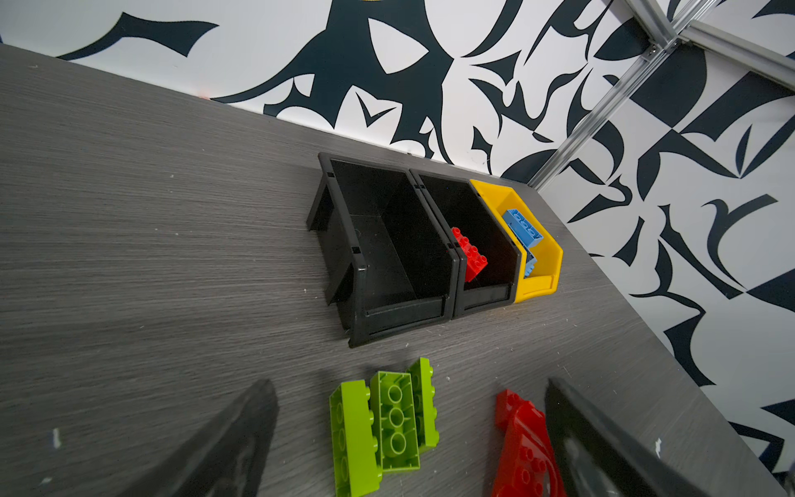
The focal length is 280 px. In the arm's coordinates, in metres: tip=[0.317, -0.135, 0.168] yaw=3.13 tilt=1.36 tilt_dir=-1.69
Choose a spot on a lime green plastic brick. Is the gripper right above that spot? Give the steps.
Lime green plastic brick: at (390, 394)
Going straight down, the gripper lands at: (300, 489)
Offset right in the image ≈ 0.056 m
Offset up in the image ≈ 0.060 m
Image right, in the arm's axes = (cos(yaw), sin(yaw)) = (cos(3.13), sin(3.13)) = (-1.000, 0.012)
Image up, in the arm's axes = (-sin(yaw), cos(yaw)) = (-0.012, -1.000)
Move = offset right × image right + offset up × image up = 0.056 × (-1.000, 0.012) + 0.060 × (-0.012, -1.000) = (-0.057, -0.059) m
Goal = tip + move = (0.317, -0.135) + (-0.057, -0.059) = (0.260, -0.194) m
Distance to move = √((-0.057)² + (-0.059)²) = 0.082 m
Lined up (within 0.02 m)? 0.082 ≥ 0.02, so no
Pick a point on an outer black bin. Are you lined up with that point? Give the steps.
Outer black bin: at (390, 257)
Going straight down, the gripper lands at: (300, 489)
Offset right in the image ≈ 0.053 m
Offset up in the image ≈ 0.221 m
Image right, in the arm's axes = (cos(yaw), sin(yaw)) = (cos(3.13), sin(3.13)) = (-1.000, 0.012)
Image up, in the arm's axes = (-sin(yaw), cos(yaw)) = (-0.012, -1.000)
Move = offset right × image right + offset up × image up = 0.053 × (-1.000, 0.012) + 0.221 × (-0.012, -1.000) = (-0.056, -0.220) m
Goal = tip + move = (0.317, -0.135) + (-0.056, -0.220) = (0.261, -0.355) m
Distance to move = √((-0.056)² + (-0.220)²) = 0.227 m
Lined up (within 0.02 m)? 0.227 ≥ 0.02, so no
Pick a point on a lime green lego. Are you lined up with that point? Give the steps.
Lime green lego: at (420, 370)
Going straight down, the gripper lands at: (300, 489)
Offset right in the image ≈ 0.077 m
Offset up in the image ≈ 0.077 m
Image right, in the arm's axes = (cos(yaw), sin(yaw)) = (cos(3.13), sin(3.13)) = (-1.000, 0.012)
Image up, in the arm's axes = (-sin(yaw), cos(yaw)) = (-0.012, -1.000)
Move = offset right × image right + offset up × image up = 0.077 × (-1.000, 0.012) + 0.077 × (-0.012, -1.000) = (-0.078, -0.076) m
Goal = tip + move = (0.317, -0.135) + (-0.078, -0.076) = (0.239, -0.211) m
Distance to move = √((-0.078)² + (-0.076)²) = 0.109 m
Lined up (within 0.02 m)? 0.109 ≥ 0.02, so no
